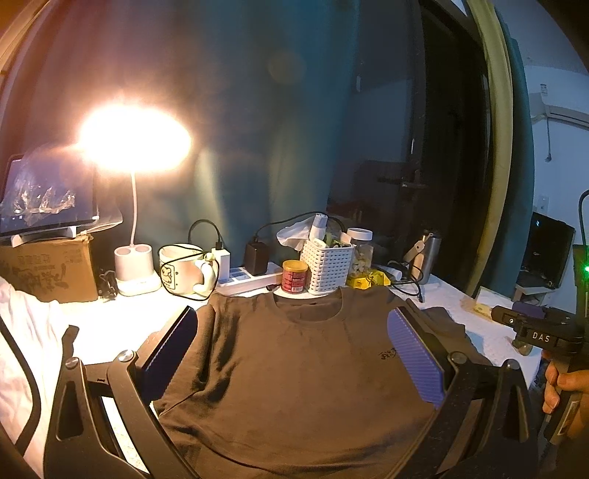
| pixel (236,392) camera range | 23 centimetres. |
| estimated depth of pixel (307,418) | 21 centimetres. |
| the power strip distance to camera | 48 centimetres. |
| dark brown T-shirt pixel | (295,369) |
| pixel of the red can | (295,276) |
